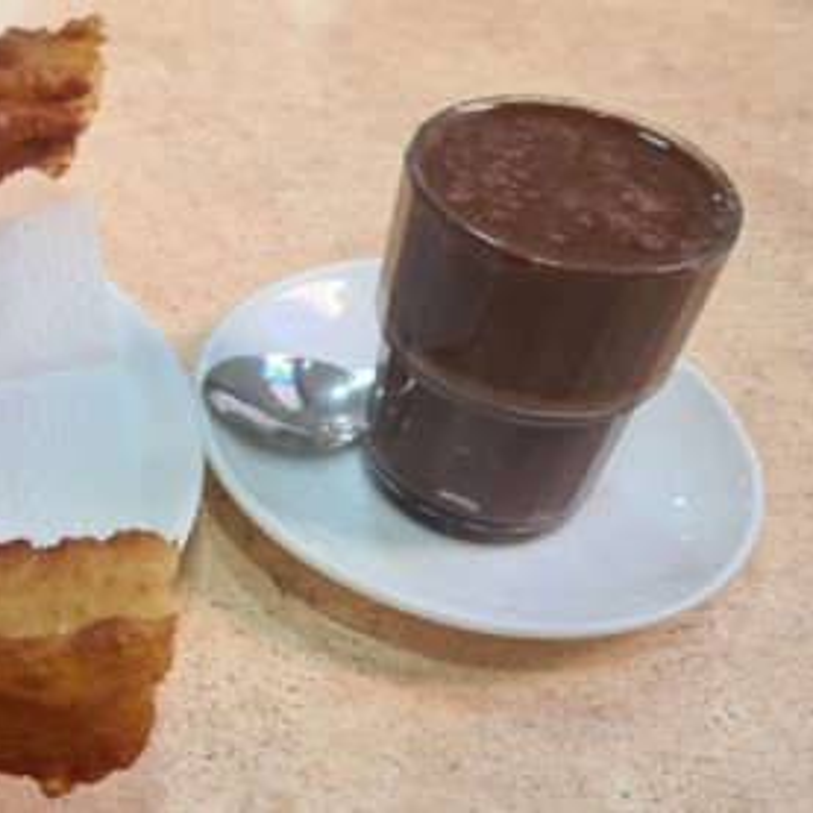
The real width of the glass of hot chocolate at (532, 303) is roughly 6.9 centimetres.
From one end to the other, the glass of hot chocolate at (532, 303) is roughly 10.2 centimetres.
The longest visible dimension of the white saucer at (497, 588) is 13.3 centimetres.
